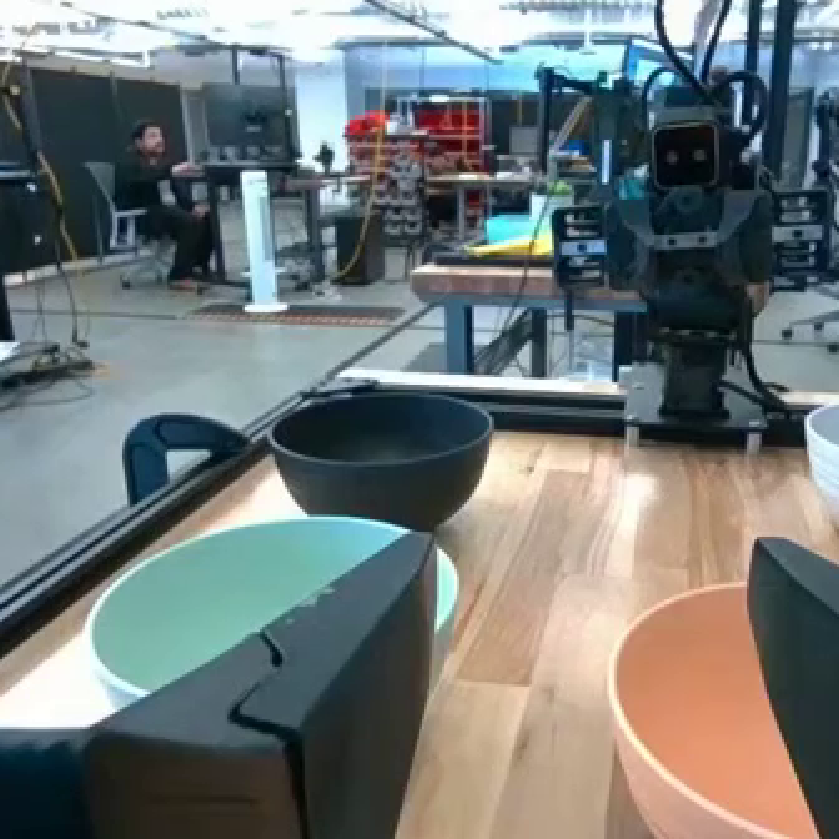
To center the peach bowl at (732, 745) on the tool axis, the gripper moves 7 cm to the right and 18 cm down.
The side offset from the fingertips to the mint green bowl at (206, 593) works out to 17 cm to the left.
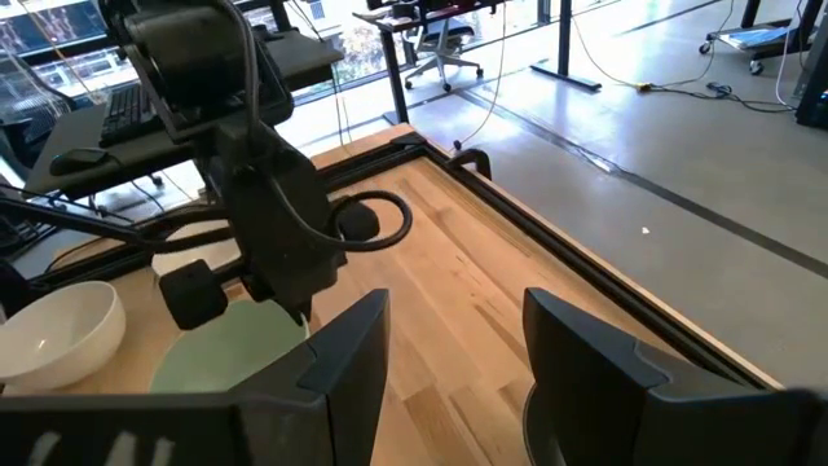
To center the pale mint green bowl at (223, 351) on the tool axis, the gripper moves 23 cm to the left and 23 cm down.
